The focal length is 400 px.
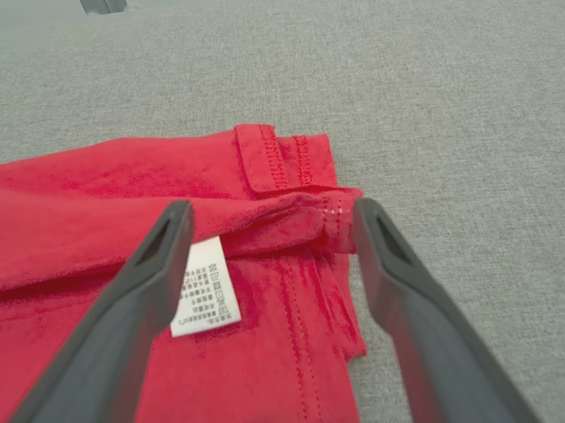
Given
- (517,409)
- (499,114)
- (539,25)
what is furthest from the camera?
(539,25)

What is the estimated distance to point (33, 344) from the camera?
164 mm

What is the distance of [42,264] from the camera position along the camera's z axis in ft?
0.530

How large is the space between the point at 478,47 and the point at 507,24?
1.66 inches

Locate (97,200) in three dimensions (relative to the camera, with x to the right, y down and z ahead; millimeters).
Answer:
(-86, -5, 182)

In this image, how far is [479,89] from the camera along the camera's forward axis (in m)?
0.247

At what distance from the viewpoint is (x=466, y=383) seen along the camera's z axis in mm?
64

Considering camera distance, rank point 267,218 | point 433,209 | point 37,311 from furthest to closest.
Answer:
point 433,209, point 37,311, point 267,218

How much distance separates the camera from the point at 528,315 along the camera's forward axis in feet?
0.552

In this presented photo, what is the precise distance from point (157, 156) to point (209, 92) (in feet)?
0.283

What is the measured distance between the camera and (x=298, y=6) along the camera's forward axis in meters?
0.330

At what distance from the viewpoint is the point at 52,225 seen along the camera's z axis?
0.561 ft

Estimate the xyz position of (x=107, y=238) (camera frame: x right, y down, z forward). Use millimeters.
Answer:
(-72, 11, 163)

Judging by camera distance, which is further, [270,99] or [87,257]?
[270,99]

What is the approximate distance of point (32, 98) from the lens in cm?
27.4

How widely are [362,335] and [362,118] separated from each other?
126 mm

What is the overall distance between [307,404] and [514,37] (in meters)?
0.278

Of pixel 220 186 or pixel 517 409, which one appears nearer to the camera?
pixel 517 409

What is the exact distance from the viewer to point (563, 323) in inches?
6.53

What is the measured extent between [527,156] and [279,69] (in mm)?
157

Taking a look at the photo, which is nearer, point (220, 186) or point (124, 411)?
point (124, 411)

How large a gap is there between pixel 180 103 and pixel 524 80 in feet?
0.711

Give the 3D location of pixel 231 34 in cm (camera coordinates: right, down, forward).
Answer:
(-4.0, -14.1, 30.9)
